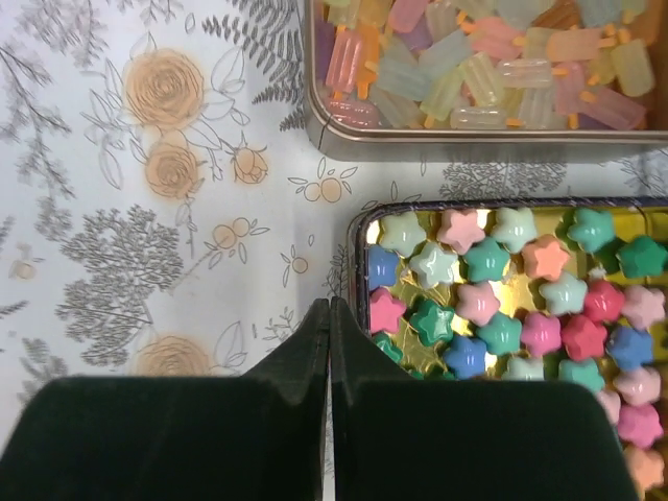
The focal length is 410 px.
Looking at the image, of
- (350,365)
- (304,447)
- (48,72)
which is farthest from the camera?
(48,72)

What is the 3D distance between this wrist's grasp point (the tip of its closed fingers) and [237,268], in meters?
0.083

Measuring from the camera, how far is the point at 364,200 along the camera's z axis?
21.8 cm

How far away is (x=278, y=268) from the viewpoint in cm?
21.7

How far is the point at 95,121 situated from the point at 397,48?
15.7 centimetres

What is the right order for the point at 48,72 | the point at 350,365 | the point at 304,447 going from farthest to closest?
the point at 48,72, the point at 350,365, the point at 304,447

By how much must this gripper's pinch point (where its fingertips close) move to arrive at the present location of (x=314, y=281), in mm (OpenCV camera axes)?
(-9, -5, 70)

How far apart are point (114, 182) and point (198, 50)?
8.0 centimetres

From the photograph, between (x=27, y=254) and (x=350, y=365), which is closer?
(x=350, y=365)

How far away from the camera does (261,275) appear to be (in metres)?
0.216

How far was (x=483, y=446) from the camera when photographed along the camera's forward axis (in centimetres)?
3.1

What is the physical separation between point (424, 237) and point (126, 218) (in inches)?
5.99

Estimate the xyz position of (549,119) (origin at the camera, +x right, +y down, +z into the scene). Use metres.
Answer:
(0.113, -0.071, 0.213)

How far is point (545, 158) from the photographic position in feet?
0.698

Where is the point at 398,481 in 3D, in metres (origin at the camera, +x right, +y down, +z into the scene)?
(0.005, 0.016, 0.029)

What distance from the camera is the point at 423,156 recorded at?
20.6 cm

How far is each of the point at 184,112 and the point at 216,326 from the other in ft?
0.366

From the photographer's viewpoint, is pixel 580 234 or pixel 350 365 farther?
pixel 580 234

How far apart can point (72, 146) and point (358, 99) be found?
0.146m

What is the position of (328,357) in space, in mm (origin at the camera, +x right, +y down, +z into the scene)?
(-1, 23, 93)

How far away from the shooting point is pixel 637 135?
17.2 centimetres

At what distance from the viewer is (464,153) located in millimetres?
199

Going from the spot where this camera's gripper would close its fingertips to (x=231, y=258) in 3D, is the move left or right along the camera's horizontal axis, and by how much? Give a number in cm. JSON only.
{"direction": "left", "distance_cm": 5.3}

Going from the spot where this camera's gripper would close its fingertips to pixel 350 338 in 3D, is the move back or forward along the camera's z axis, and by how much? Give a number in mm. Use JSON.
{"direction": "back", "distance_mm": 47}

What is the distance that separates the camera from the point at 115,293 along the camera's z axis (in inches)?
8.32
